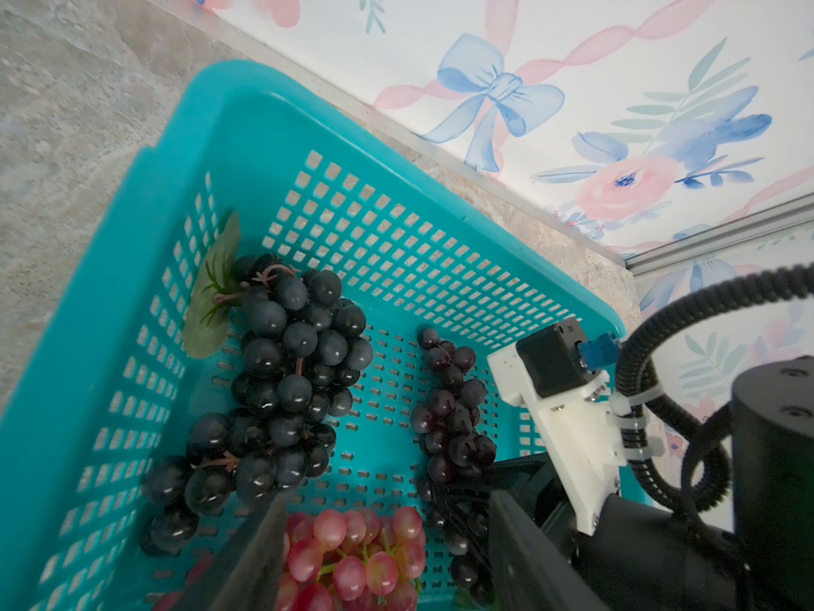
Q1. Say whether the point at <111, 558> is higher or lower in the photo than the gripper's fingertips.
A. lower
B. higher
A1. A

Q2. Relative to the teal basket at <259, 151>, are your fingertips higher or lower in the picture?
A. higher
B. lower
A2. B

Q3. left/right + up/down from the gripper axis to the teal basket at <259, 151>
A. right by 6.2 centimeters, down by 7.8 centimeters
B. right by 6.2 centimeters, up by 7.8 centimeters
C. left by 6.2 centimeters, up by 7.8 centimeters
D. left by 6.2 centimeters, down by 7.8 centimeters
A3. C

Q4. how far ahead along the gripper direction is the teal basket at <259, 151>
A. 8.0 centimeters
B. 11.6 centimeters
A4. B

